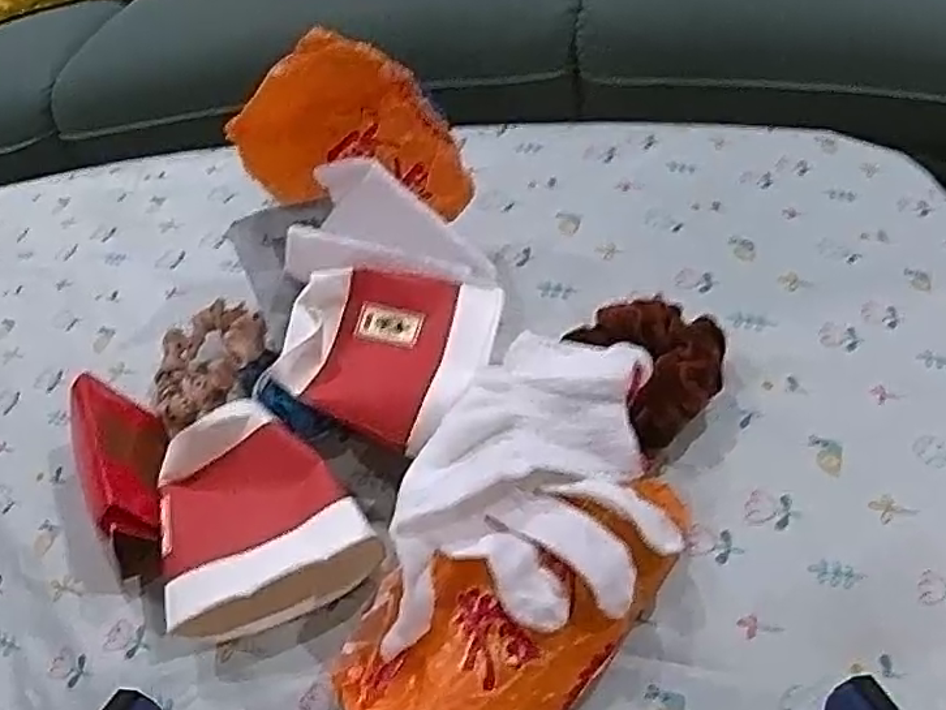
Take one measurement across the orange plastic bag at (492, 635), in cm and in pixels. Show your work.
Real size ≈ 6.4 cm
Opposite edges: (433, 582), (572, 706)
Size in pixels = sqrt((572 - 433)^2 + (706 - 582)^2) = 186 px
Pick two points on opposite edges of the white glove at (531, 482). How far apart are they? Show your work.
Real size ≈ 9.3 cm
Opposite edges: (394, 506), (644, 464)
Size in pixels = sqrt((644 - 394)^2 + (506 - 464)^2) = 254 px
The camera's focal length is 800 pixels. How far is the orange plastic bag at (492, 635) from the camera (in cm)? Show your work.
Depth = focal length * real size / size in pixels = 800 * 6.4 / 186 = 27.5 cm
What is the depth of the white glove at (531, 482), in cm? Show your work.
Depth = focal length * real size / size in pixels = 800 * 9.3 / 254 = 29.3 cm
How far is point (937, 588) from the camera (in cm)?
27.9
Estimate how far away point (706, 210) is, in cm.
43.1
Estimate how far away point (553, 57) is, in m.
0.801
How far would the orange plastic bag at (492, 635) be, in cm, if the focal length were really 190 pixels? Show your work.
Depth = focal length * real size / size in pixels = 190 * 6.4 / 186 = 6.5 cm
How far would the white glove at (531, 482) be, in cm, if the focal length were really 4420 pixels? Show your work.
Depth = focal length * real size / size in pixels = 4420 * 9.3 / 254 = 161.8 cm
